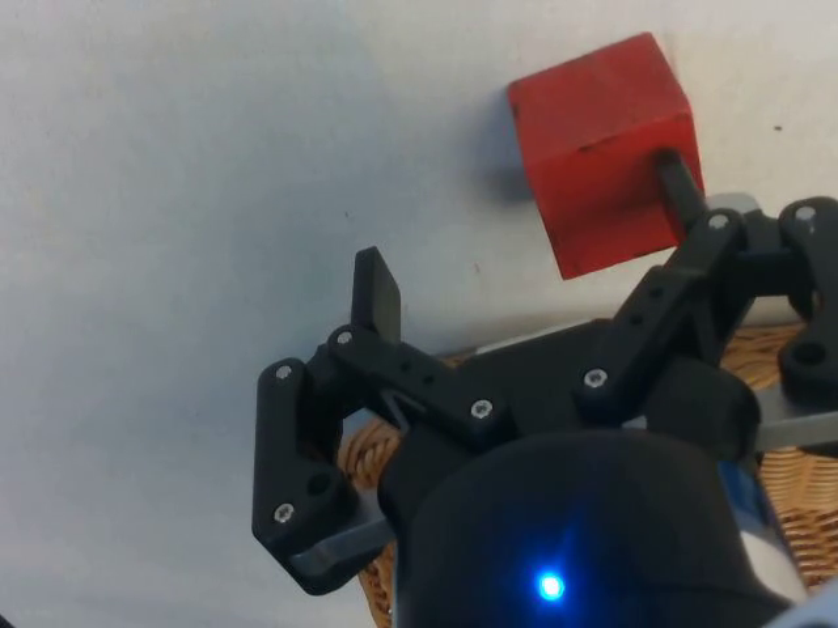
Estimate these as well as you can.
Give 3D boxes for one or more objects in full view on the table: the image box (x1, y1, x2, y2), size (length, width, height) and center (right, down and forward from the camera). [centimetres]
- red cube: [508, 33, 702, 279], [4.9, 4.7, 5.2], [5.9, -5.2, 26.0] cm

